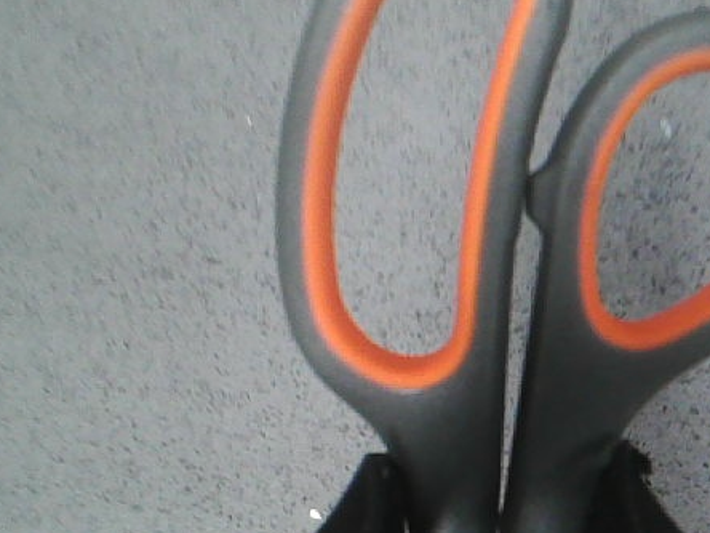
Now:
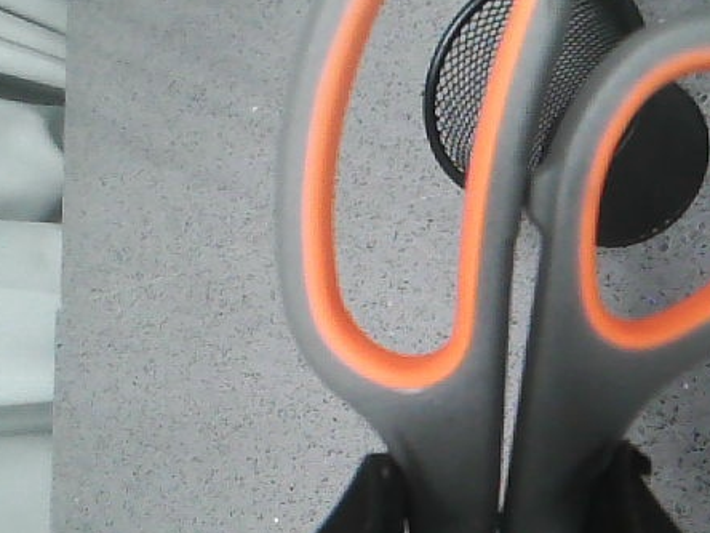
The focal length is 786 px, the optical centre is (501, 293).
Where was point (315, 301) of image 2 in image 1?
moved
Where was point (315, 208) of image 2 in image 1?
moved
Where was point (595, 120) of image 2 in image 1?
moved
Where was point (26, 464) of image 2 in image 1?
out of view
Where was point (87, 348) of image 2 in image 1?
out of view
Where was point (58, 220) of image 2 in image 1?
out of view
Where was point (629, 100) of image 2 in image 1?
moved
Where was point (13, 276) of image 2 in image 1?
out of view
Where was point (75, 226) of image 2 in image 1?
out of view
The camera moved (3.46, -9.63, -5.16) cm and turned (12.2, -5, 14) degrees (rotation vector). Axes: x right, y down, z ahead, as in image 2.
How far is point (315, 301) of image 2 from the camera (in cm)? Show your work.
Match in image 1: it moved, so can't triangulate
Estimated depth: about 10.6 cm
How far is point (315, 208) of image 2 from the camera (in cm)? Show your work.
Match in image 1: it moved, so can't triangulate
Estimated depth: about 10.6 cm
